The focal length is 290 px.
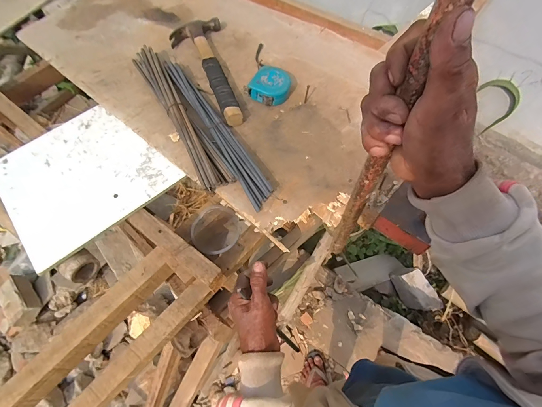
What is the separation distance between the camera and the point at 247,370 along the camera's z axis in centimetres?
36.2

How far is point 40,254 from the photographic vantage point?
465 millimetres

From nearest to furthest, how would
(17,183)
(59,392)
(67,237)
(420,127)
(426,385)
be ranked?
(420,127)
(426,385)
(67,237)
(17,183)
(59,392)

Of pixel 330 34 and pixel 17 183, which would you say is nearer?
pixel 17 183

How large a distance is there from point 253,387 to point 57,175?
517 mm

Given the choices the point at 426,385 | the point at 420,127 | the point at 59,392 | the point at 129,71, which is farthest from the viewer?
the point at 59,392

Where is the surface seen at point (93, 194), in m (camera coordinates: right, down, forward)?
(-0.325, -0.015, 0.524)

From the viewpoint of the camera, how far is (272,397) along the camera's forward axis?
1.152 feet

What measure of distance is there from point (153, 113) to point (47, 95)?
2.21m

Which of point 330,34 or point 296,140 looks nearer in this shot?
point 296,140

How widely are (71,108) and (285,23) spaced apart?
2.12 meters

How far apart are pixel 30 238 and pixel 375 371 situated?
0.64 meters

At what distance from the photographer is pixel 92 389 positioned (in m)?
0.42

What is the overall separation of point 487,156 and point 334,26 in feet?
2.82

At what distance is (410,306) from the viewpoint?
169.3cm

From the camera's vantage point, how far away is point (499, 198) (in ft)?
0.78

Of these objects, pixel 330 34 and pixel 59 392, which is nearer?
pixel 330 34

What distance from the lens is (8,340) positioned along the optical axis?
52.95 inches

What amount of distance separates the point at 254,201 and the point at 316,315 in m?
1.02

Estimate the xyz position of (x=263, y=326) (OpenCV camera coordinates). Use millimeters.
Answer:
(-11, 164, 384)

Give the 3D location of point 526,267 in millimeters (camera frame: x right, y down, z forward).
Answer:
(225, 57, 252)

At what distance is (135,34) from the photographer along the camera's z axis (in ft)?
2.45

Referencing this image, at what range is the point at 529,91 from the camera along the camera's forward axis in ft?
3.35
